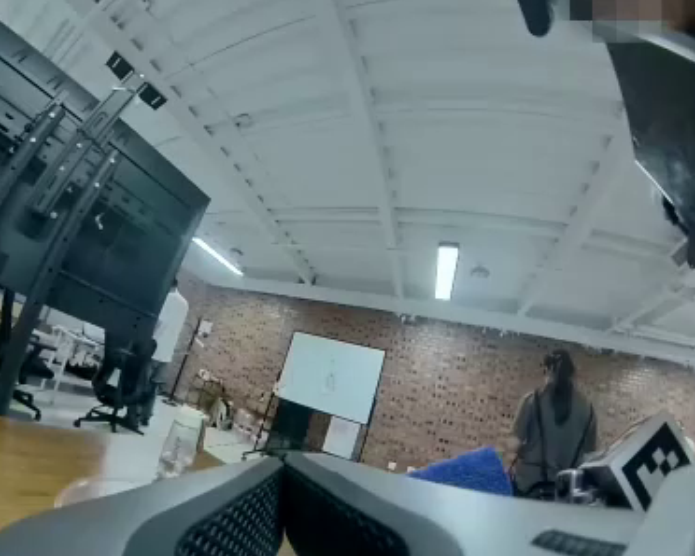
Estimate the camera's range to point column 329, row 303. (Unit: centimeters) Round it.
~429 centimeters

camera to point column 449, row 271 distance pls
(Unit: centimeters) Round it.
~284 centimeters

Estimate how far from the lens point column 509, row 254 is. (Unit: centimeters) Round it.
~300 centimeters

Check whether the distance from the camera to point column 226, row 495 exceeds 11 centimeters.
no

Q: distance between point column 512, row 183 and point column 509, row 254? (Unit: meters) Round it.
~0.98 meters

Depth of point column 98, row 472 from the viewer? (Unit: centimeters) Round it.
~30 centimeters

